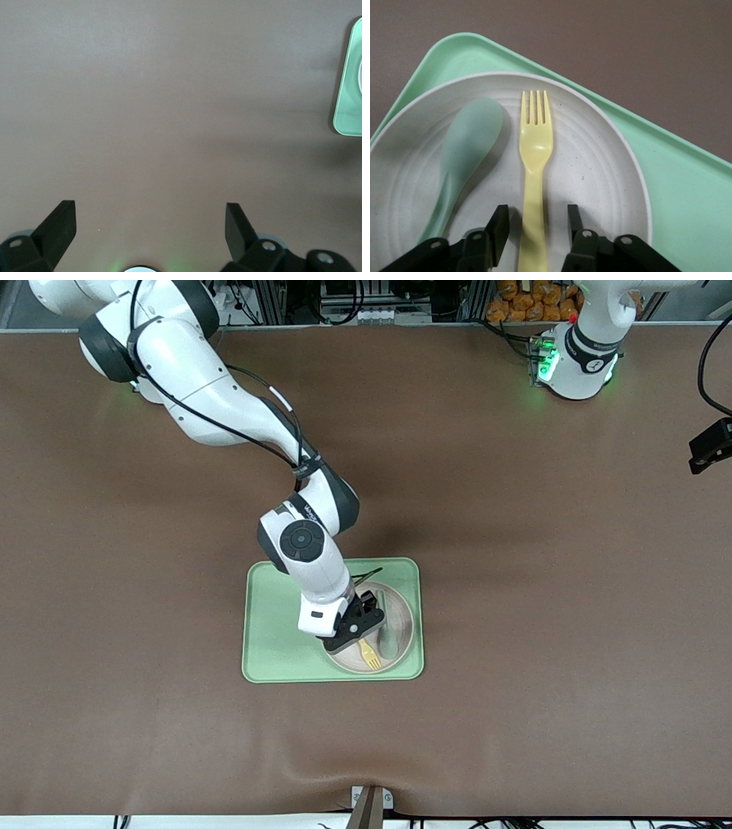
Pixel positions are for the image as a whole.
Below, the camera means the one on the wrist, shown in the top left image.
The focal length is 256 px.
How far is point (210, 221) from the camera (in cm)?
65.9
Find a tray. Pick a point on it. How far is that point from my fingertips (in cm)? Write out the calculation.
Where the fingertips would meet: pixel (151, 217), depth ~ 16.4 cm
Tray: pixel (356, 92), depth ~ 57.2 cm
Ahead = object depth - fingertip depth = 57.2 - 16.4 = 40.8 cm
Right of the fingertips ~ 43.9 cm
Down from the fingertips ~ -12.6 cm
Total distance = sqrt(ahead**2 + right**2 + down**2) = sqrt(40.8**2 + 43.9**2 + (-12.6)**2) = 61.2 cm
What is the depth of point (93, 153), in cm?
64.0
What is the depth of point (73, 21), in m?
0.58
